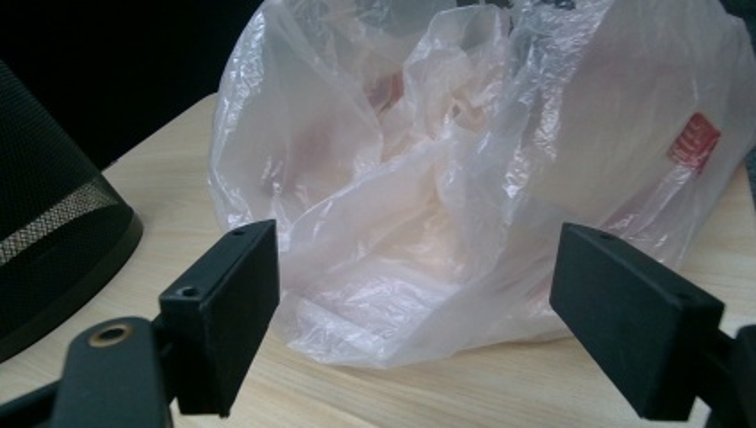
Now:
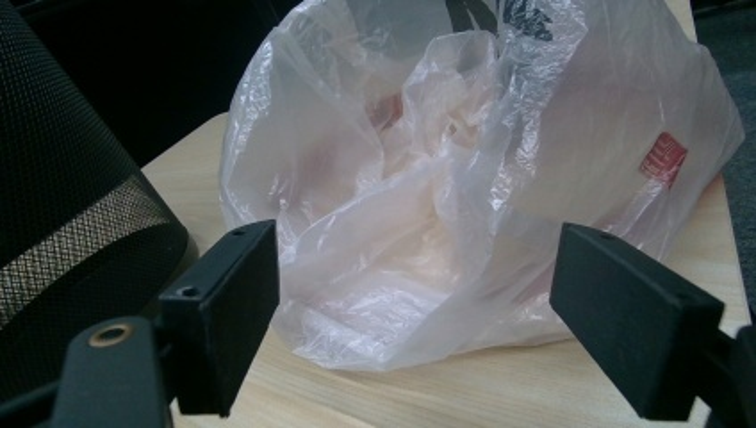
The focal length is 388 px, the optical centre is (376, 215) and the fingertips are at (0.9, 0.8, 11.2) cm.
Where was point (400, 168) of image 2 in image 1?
[399, 151]
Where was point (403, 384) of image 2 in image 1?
[404, 380]
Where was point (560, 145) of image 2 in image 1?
[584, 126]
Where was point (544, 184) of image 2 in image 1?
[565, 169]
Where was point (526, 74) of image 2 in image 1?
[546, 46]
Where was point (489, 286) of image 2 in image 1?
[501, 279]
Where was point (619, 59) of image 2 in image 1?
[650, 30]
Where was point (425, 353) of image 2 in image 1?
[429, 350]
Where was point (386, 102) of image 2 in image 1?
[385, 81]
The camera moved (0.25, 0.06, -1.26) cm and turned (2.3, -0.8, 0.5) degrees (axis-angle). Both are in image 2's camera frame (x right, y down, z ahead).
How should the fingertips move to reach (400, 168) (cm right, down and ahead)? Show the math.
In image 1: (399, 151)
Lens distortion: small
Corrected for the turn = (399, 151) rotated by (-2.3, 0.8, -0.5) degrees = (404, 167)
Shift in x = 404 - 400 = 4 px, too small to triangulate
Depth ≈ 30.8 cm
Right of the camera = (x - centre x) × depth / focal length = (400 - 376) × 30.8 / 388 = 1.9 cm
Down from the camera = (y - centre y) × depth / focal length = (168 - 215) × 30.8 / 388 = -3.7 cm
Offset = (right, down, depth) - fingertips = (1.9, -3.7, 30.8) - (0.9, 0.8, 11.2) = (1.0, -4.5, 19.6) cm
Is that point where the fingertips would close? no
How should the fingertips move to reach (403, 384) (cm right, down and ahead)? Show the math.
In image 1: (404, 380)
Lens distortion: small
Corrected for the turn = (404, 380) rotated by (-2.3, 0.8, -0.5) degrees = (412, 399)
Shift in y = 399 - 384 = 15 px
Pixels from centre = 399 - 215 = 184 px
Depth = (focal length × move down - pixels from centre × move ahead) / shift = (388 × 0.06 - 184 × (-1.26)) / 15 = (23.28 - (-231.84)) / 15 = 255.12 / 15 = 17.0 cm
Right of the camera = (x - centre x) × depth / focal length = (403 - 376) × 17.0 / 388 = 1.2 cm
Down from the camera = (y - centre y) × depth / focal length = (384 - 215) × 17.0 / 388 = 7.4 cm
Offset = (right, down, depth) - fingertips = (1.2, 7.4, 17.0) - (0.9, 0.8, 11.2) = (0.3, 6.6, 5.8) cm
Is that point where the fingertips would close? no
